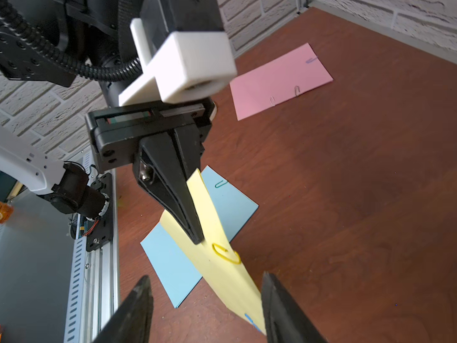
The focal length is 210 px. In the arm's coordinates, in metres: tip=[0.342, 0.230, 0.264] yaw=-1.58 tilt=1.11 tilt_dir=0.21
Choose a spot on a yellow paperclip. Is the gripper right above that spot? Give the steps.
Yellow paperclip: at (214, 244)
Going straight down, the gripper lands at: (284, 312)
Offset right in the image: about -0.019 m
Offset up in the image: about 0.033 m
Image right, in the arm's axes = (cos(yaw), sin(yaw)) = (cos(-1.58), sin(-1.58)) = (-0.009, -1.000)
Image up, in the arm's axes = (-sin(yaw), cos(yaw)) = (1.000, -0.009)
Move = offset right * image right + offset up * image up = -0.019 * (-0.009, -1.000) + 0.033 * (1.000, -0.009) = (0.033, 0.019) m
Target = tip + move = (0.342, 0.230) + (0.033, 0.019) = (0.375, 0.249) m
Distance to move = sqrt(0.033^2 + 0.019^2) = 0.038 m
Lined up (within 0.02 m)? 0.038 >= 0.02, so no
